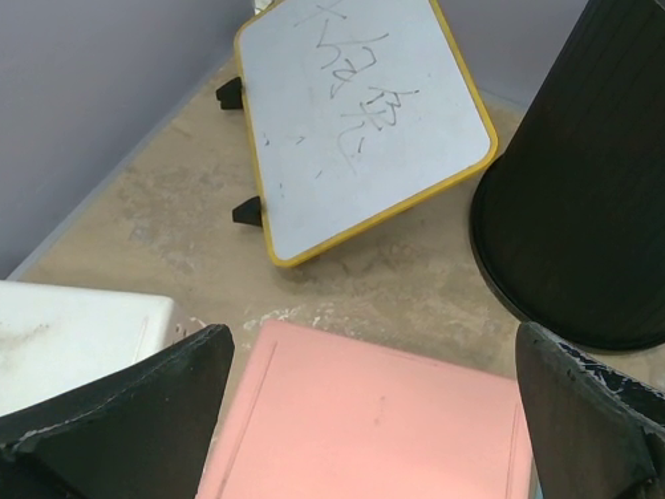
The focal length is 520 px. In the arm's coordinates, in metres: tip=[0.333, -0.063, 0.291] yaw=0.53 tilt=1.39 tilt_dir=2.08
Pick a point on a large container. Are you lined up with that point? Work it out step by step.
Large container: pixel (661, 158)
Going straight down, the gripper lands at: (351, 456)
Offset right in the image ≈ 0.163 m
Offset up in the image ≈ 0.135 m
Image right, in the arm's axes = (cos(yaw), sin(yaw)) = (cos(0.53), sin(0.53)) = (0.863, 0.506)
Image up, in the arm's axes = (-sin(yaw), cos(yaw)) = (-0.506, 0.863)
Move = offset right · image right + offset up · image up = 0.163 · (0.863, 0.506) + 0.135 · (-0.506, 0.863) = (0.072, 0.199) m
New position = tip + move = (0.333, -0.063) + (0.072, 0.199) = (0.405, 0.136) m
Length of the move = √(0.072² + 0.199²) = 0.212 m
Lined up (within 0.02 m)? 0.212 ≥ 0.02, so no
